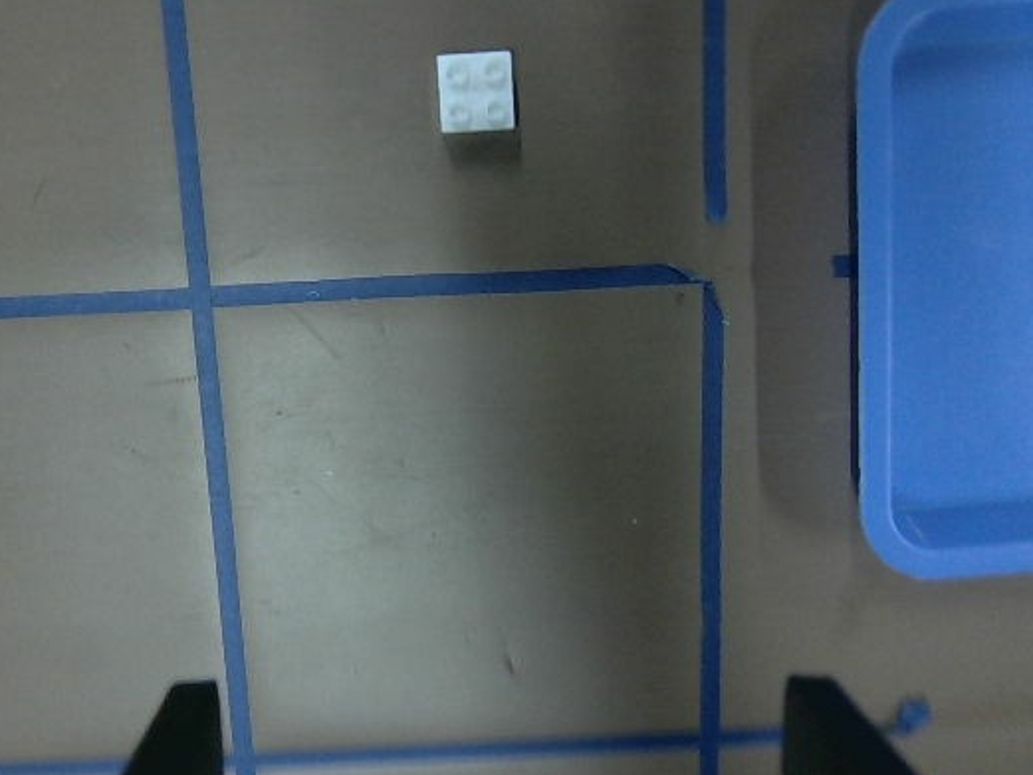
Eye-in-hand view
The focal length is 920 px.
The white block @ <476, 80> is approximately 0.031 m in width.
